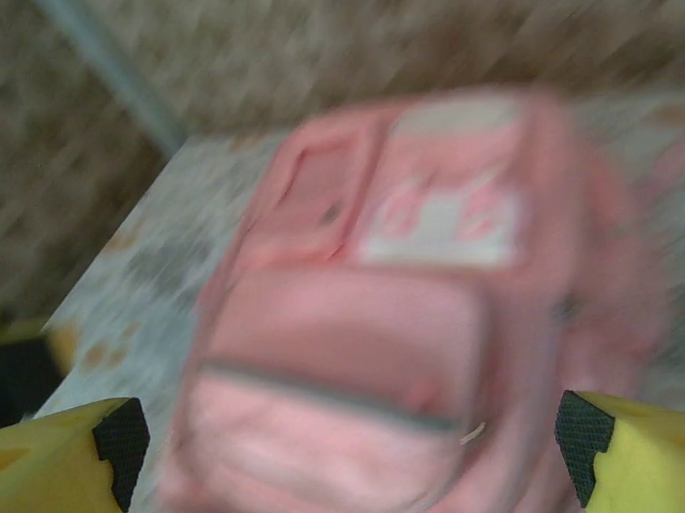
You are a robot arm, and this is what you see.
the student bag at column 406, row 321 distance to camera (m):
0.258
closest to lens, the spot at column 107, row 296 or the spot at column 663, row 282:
spot at column 663, row 282
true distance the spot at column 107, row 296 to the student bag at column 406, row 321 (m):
0.508
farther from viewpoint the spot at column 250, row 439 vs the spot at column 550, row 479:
spot at column 250, row 439
